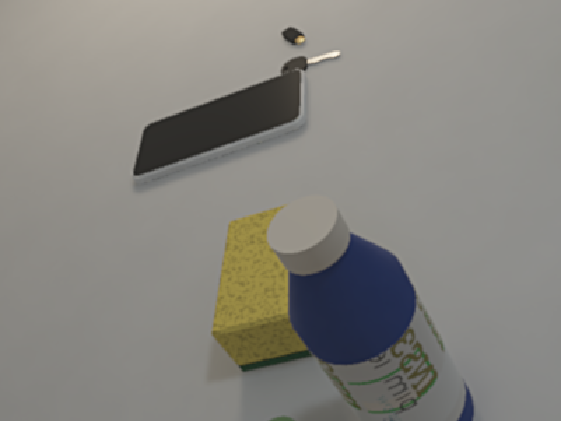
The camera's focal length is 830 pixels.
Find the real distance, not the image one, between the phone at 221,126 and the bottle at 371,333. Roughly is fine. Spell it out.
thirty-seven centimetres
Can you tell me whether the bottle at 371,333 or the key at 305,63 is closer to the camera?
the bottle
Compute the depth of point 314,288 in camera coordinates. Roughly is fine. Spell it out.
thirty-two centimetres
Estimate how far from the lens the phone at 221,126 is. Roughly is fine. Spell it out.
sixty-seven centimetres
How far would I have to move to get from the key at 305,63 to point 269,255 in a straight line? Roughly is fine. Spell it out.
twenty-five centimetres
Estimate how far from the lens point 279,287 is. Roughly is fine. Spell it out.
forty-six centimetres
Give me the range from the camera to point 343,337. Roughly is fine. Spell it out.
thirty-three centimetres
How far is point 308,246 from me, looking through this camera? Roughly is fine. Spell it out.
thirty-one centimetres
